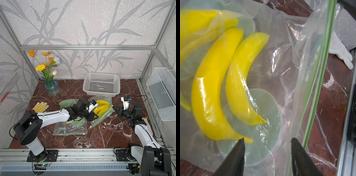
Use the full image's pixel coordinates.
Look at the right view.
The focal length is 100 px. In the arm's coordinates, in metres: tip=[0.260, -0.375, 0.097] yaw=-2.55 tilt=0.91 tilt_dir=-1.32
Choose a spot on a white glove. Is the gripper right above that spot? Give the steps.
White glove: at (341, 51)
Going straight down, the gripper lands at: (249, 136)
Gap right in the image ≈ 0.313 m
Gap up in the image ≈ 0.251 m
Image right, in the arm's axes = (cos(yaw), sin(yaw)) = (cos(-2.55), sin(-2.55)) = (-0.830, -0.558)
Image up, in the arm's axes = (-sin(yaw), cos(yaw)) = (0.558, -0.830)
Move = gap right × image right + gap up × image up = 0.313 × (-0.830, -0.558) + 0.251 × (0.558, -0.830) = (-0.120, -0.383) m
Target = tip + move = (0.260, -0.375) + (-0.120, -0.383) = (0.140, -0.758) m
Length of the move = √((-0.120)² + (-0.383)²) = 0.401 m
Lined up (within 0.02 m)? 0.401 ≥ 0.02, so no
